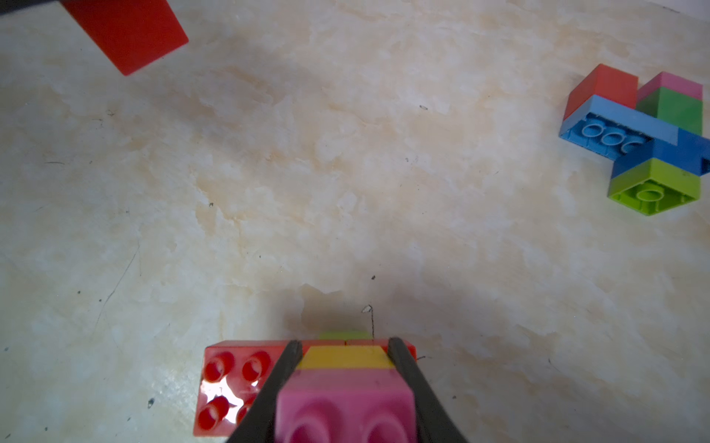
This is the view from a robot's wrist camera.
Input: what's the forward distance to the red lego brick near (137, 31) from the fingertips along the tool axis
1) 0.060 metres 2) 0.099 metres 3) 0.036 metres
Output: 1) 0.060 metres
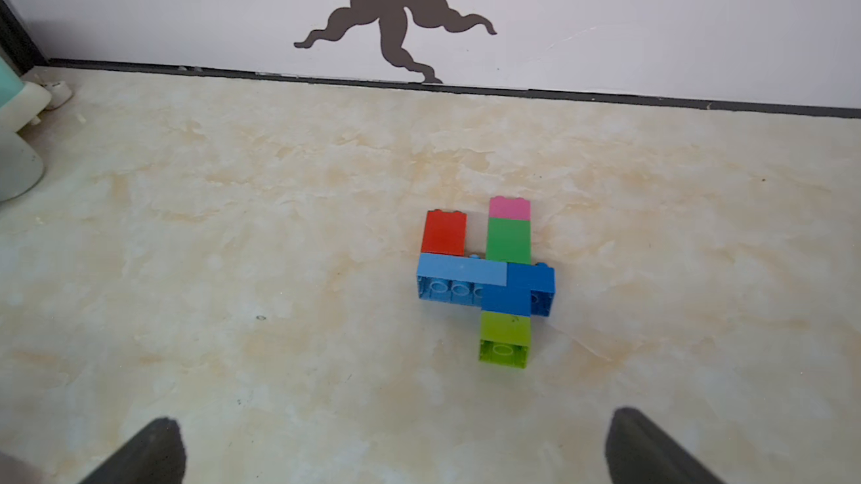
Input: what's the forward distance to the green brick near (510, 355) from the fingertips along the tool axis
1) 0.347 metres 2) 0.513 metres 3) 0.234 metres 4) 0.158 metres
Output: 4) 0.158 metres
